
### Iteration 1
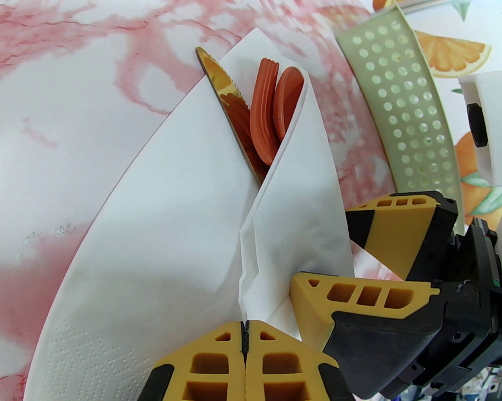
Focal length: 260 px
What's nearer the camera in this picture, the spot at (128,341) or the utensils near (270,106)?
the spot at (128,341)
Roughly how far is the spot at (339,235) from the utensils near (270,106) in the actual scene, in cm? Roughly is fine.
7 centimetres

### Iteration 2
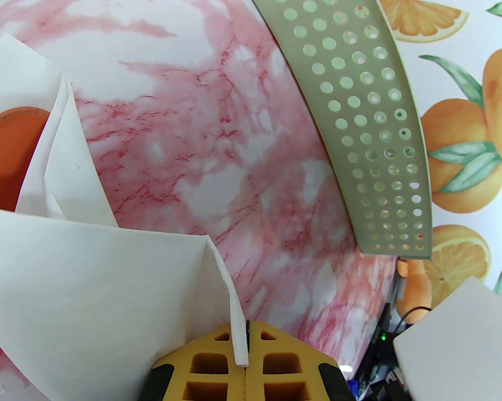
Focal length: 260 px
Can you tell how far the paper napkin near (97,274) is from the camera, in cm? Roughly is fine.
5 centimetres
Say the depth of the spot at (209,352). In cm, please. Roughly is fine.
7 centimetres
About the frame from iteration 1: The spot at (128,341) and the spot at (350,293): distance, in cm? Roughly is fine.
8 centimetres

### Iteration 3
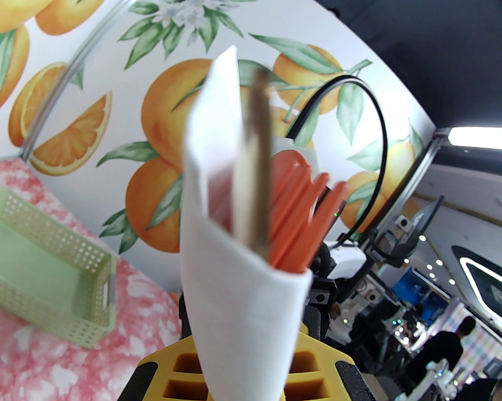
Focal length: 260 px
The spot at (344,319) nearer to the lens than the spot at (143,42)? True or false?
false
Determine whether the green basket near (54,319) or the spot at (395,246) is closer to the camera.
the green basket near (54,319)
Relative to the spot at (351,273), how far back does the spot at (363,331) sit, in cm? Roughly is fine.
266 centimetres
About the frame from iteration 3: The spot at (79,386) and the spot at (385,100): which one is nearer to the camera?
the spot at (79,386)
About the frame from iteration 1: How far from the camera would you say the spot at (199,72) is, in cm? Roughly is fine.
10 centimetres
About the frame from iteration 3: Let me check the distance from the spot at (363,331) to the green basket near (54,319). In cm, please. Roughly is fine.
381 centimetres
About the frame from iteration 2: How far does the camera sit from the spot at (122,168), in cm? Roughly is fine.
8 centimetres
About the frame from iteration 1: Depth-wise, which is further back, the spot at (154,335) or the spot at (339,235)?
the spot at (339,235)
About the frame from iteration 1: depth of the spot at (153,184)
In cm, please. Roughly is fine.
8 centimetres
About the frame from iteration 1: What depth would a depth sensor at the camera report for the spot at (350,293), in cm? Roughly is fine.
9 centimetres
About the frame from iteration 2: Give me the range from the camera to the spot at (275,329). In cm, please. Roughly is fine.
8 centimetres
